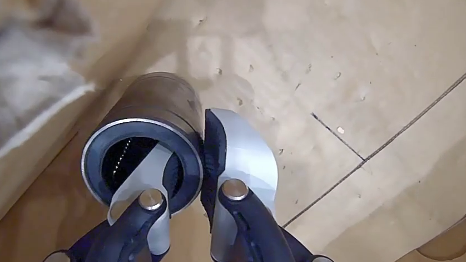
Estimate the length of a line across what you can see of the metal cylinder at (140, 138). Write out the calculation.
Actual span: about 4.2 cm
Edge pixels: (94, 132), (201, 147)
Span in pixels = sqrt((201 - 94)^2 + (147 - 132)^2) = 108 px
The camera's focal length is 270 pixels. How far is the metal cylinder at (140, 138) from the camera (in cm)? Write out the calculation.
Depth = focal length * actual span / span in pixels = 270 * 4.2 / 108 = 10.5 cm
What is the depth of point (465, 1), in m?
0.14
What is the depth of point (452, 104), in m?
0.16
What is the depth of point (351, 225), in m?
0.21
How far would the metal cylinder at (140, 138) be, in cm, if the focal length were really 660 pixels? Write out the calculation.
Depth = focal length * actual span / span in pixels = 660 * 4.2 / 108 = 25.7 cm
